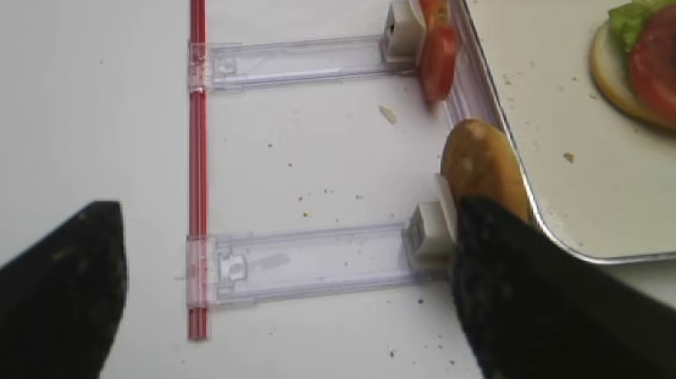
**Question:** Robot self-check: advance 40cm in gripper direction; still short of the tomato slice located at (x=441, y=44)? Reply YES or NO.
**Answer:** NO.

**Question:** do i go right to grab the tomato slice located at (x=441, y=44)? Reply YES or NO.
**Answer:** YES.

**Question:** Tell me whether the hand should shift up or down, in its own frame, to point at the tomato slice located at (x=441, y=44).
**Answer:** Down.

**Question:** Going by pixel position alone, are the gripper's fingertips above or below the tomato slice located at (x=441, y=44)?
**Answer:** Below.

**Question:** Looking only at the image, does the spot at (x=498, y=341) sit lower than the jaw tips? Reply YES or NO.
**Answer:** YES.

